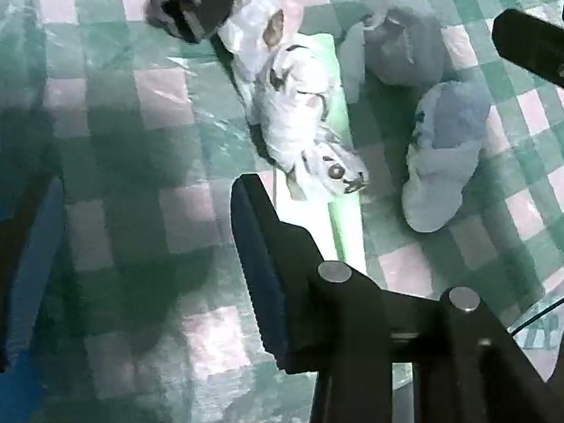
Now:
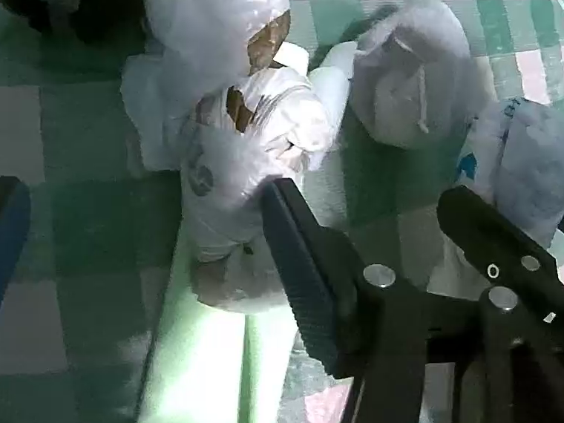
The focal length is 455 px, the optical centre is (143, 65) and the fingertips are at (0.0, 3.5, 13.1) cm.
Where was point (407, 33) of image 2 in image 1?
[396, 14]
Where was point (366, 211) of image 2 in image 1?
[392, 129]
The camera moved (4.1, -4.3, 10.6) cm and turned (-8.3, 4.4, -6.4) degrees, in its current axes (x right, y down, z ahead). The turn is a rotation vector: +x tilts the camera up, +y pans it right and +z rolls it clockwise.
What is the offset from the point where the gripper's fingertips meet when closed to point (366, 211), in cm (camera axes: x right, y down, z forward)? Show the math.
Match in image 1: (392, 129)
Lens distortion: large, but it has little effect on this depth
Corrected for the turn = (392, 129) rotated by (8.3, -4.4, 6.4) degrees = (341, 86)
Parallax in y = 86 - 211 = -125 px
Pixels from centre = 86 - 65 = 21 px
Depth = (focal length * move down - pixels from centre * move ahead) / parallax = (455 * (-4.3) - 21 * 10.6) / (-125) = (-1956.5 - 222.6) / (-125) = -2179.1 / (-125) = 17.4 cm
Right of the camera: about 9.7 cm
Down from the camera: about 6.4 cm
Offset = (right, down, depth) - fingertips = (9.7, 6.4, 17.4) - (0.0, 3.5, 13.1) = (9.7, 2.9, 4.3) cm
Would the fingertips close on that exact spot? no
